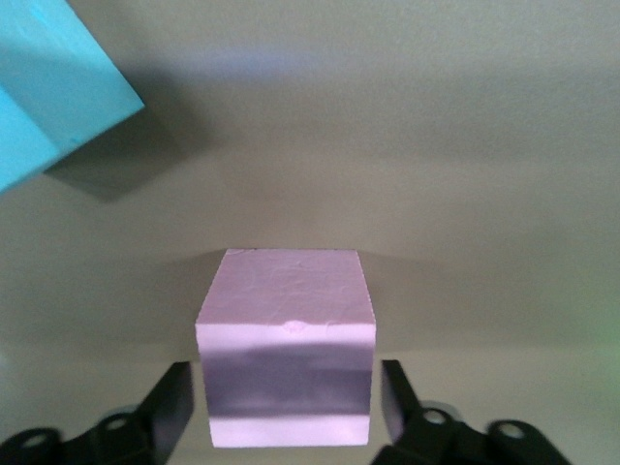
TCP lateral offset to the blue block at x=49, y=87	left 6.0 cm
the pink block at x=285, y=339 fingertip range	4.7 cm
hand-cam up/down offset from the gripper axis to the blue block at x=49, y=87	up 10.6 cm
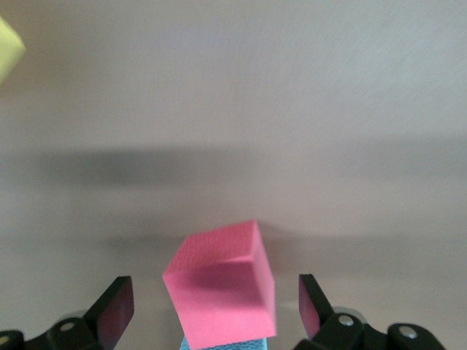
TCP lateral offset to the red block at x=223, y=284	right 0.4 cm
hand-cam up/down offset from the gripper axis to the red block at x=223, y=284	down 0.2 cm
